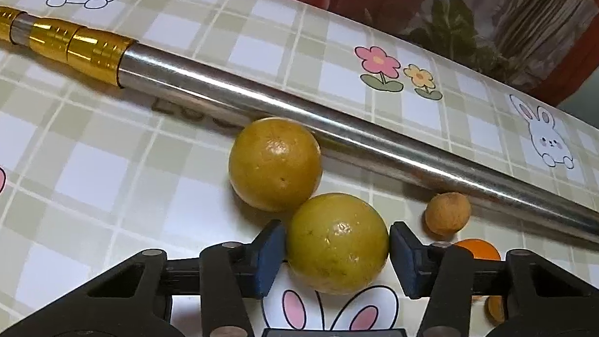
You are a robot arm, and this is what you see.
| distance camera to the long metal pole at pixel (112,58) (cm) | 16.8 |
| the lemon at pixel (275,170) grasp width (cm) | 4.2 |
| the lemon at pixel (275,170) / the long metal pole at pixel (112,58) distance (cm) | 11.4 |
